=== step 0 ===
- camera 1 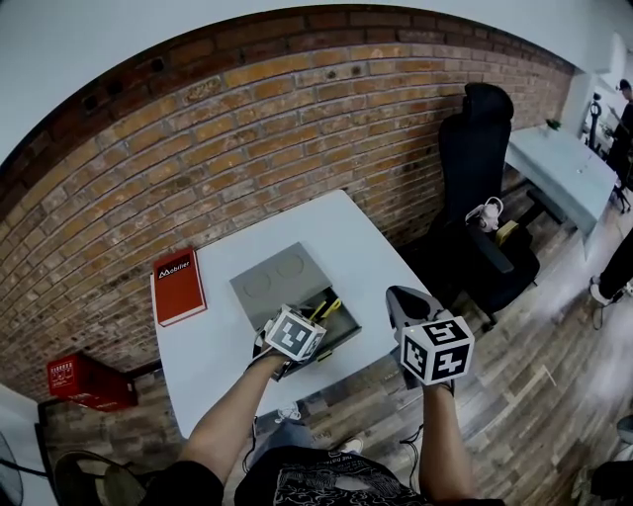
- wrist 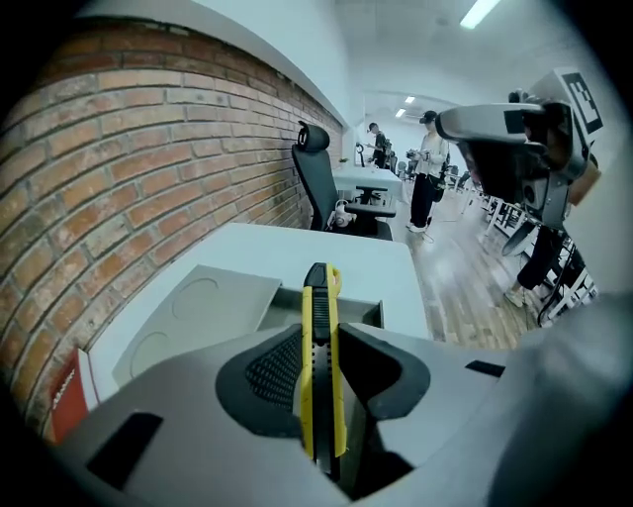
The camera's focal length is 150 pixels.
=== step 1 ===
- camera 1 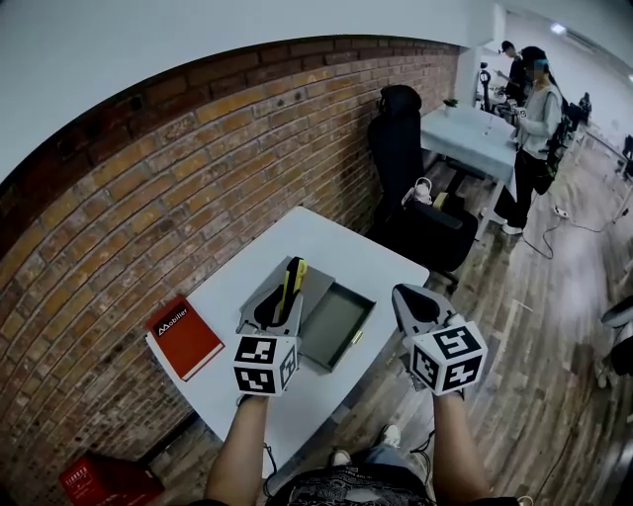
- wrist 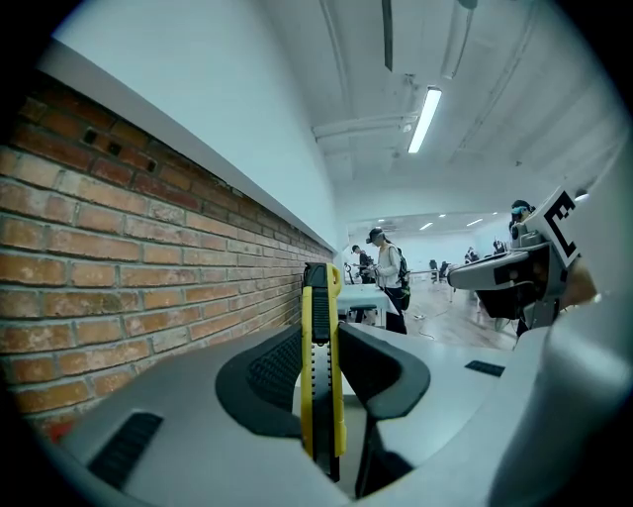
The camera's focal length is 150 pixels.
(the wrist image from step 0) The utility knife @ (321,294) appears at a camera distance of 11.7 cm.
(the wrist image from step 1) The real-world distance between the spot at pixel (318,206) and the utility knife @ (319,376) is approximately 147.5 cm.
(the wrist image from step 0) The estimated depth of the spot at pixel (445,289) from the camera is 111.4 cm.
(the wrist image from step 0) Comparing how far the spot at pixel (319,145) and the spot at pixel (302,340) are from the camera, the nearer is the spot at pixel (302,340).
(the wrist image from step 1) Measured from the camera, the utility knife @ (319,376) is 8.4 cm away.
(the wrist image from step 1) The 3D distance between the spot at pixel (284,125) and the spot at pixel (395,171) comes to 297.6 cm.
